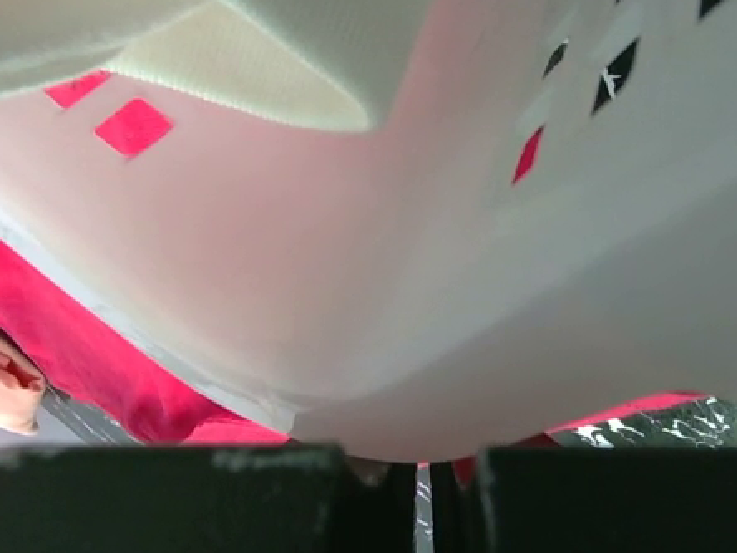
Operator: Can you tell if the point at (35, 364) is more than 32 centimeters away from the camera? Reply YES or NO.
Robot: YES.
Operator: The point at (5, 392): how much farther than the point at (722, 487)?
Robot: 68.4 centimeters.
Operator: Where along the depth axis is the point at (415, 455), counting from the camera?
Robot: 7.5 centimeters.
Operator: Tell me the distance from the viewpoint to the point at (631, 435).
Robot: 22.3 centimeters.
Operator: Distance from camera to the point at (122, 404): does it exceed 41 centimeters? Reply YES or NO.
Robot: YES.
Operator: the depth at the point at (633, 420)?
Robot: 21.7 centimeters.
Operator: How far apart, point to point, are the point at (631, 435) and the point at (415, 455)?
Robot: 17.5 centimeters.
